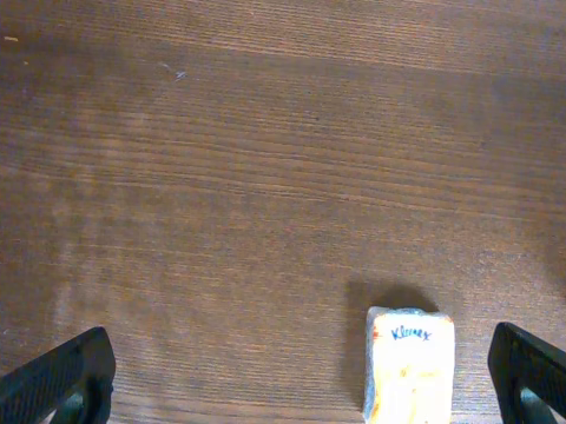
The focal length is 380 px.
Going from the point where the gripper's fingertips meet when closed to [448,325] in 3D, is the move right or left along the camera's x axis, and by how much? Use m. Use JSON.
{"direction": "right", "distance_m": 0.101}

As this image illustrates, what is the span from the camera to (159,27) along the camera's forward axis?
28.8 cm

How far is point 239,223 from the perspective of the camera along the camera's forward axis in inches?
10.68

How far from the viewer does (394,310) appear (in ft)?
0.797

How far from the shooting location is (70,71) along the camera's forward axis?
288 mm

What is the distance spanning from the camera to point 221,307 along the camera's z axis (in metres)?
0.267

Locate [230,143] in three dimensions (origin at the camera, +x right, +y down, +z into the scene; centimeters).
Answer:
(-3.7, -4.9, 27.7)

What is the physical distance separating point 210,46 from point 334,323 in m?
0.219

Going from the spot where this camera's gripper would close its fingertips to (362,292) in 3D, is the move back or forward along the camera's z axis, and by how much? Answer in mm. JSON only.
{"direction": "forward", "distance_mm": 167}

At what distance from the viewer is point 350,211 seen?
26.8 cm

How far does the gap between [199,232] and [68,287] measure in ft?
0.323

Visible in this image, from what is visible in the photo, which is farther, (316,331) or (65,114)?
(65,114)

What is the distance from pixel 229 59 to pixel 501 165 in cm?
21.2

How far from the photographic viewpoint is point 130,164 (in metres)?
0.279

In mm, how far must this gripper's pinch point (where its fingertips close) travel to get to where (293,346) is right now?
177

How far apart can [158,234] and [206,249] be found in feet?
0.117

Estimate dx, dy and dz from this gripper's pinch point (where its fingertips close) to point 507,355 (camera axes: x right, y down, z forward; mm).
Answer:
(47, -1, -10)

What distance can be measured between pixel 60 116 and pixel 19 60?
0.054 m

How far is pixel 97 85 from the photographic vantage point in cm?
28.6

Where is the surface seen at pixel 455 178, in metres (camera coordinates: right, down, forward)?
(0.124, -0.024, 0.267)

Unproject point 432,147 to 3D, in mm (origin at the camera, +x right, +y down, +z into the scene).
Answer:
(107, -46, 269)

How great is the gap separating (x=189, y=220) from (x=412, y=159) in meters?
0.164

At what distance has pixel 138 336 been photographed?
268 millimetres

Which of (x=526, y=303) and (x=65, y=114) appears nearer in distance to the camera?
(x=526, y=303)
